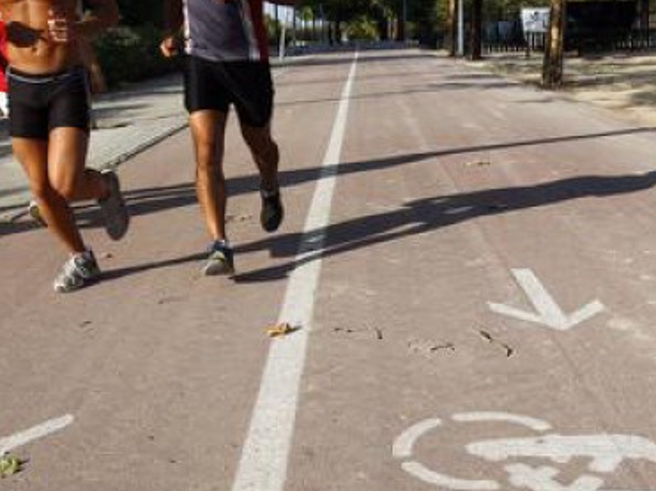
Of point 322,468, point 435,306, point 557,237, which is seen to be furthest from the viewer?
point 557,237

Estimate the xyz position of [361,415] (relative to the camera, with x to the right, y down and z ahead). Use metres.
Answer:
(0.12, 0.63, 3.47)

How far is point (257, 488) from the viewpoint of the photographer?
2970 millimetres

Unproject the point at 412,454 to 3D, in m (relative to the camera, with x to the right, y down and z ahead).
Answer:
(0.28, 0.69, 3.11)

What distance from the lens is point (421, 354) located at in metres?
4.08

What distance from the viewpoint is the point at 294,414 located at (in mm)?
3536

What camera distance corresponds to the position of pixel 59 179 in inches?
203

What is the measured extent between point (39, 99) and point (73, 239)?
848 mm

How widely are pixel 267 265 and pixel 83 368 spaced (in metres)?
1.80

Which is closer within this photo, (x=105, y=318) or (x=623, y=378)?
(x=623, y=378)

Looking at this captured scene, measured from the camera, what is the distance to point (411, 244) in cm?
613

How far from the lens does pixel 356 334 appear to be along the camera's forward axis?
439 cm

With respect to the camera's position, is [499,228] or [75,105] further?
[499,228]

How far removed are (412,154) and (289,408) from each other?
7.30m

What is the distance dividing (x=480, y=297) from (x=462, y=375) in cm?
114

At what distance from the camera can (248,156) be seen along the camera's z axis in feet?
36.1

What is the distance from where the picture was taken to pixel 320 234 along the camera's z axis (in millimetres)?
6599

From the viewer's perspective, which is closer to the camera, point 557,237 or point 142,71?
point 557,237

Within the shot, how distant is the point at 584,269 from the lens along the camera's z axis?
17.6 feet

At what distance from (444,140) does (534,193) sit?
13.7 ft

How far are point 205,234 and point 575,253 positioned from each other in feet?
8.54

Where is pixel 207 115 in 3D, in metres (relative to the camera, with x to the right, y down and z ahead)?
(-0.67, -0.72, 5.37)

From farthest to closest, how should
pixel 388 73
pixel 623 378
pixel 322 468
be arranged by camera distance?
pixel 388 73
pixel 623 378
pixel 322 468
